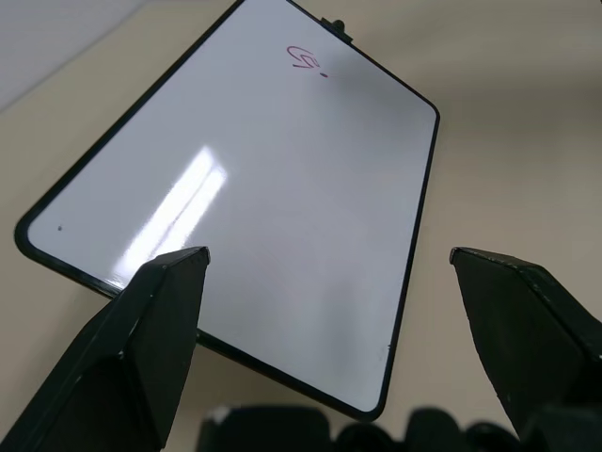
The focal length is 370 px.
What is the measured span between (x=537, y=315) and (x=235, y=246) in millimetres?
144

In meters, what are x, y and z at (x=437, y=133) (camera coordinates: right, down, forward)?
(0.123, -0.087, 0.331)

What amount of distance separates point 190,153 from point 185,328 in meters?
0.135

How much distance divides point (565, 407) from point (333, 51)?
298 millimetres

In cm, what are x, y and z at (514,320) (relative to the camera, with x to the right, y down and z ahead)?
(4.3, 1.9, 7.5)

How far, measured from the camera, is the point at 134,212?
173 millimetres

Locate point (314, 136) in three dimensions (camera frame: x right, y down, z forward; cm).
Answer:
(0.9, -6.3, 25.0)

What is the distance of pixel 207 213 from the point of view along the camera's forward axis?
190 millimetres

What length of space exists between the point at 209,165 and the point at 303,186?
0.191ft

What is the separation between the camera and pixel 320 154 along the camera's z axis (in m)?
0.245

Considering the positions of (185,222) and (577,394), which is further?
(185,222)

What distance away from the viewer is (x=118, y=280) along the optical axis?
15.7 cm

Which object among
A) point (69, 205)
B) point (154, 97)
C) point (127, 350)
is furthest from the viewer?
point (154, 97)

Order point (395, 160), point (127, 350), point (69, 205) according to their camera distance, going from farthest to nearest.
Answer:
point (395, 160) > point (69, 205) > point (127, 350)

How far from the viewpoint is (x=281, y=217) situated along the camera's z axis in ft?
0.691

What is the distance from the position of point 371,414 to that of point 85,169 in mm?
183

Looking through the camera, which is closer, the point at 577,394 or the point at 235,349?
the point at 577,394

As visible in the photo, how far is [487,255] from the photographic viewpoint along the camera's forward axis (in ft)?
0.298

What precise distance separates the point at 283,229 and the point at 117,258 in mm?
86

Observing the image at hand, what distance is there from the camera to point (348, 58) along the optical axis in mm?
307

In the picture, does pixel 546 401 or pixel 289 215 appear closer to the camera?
pixel 546 401

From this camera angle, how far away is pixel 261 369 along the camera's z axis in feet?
0.564

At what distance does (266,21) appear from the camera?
27.7 centimetres
